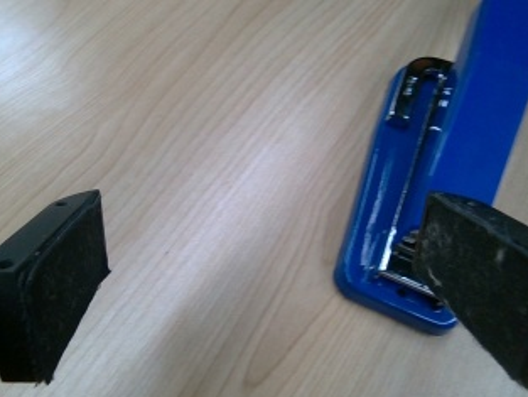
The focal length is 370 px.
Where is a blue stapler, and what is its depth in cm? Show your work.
Location: (454, 105)
Opposite edges: (377, 131), (502, 172)
Size in the image = sqrt((502 - 377)**2 + (172 - 131)**2) = 132 px
True size ~ 5.5 cm
Distance = focal length * true size / size in the image = 370 * 5.5 / 132 = 15.4 cm
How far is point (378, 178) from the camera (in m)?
0.164
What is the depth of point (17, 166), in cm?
18.3
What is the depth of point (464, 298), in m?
0.078
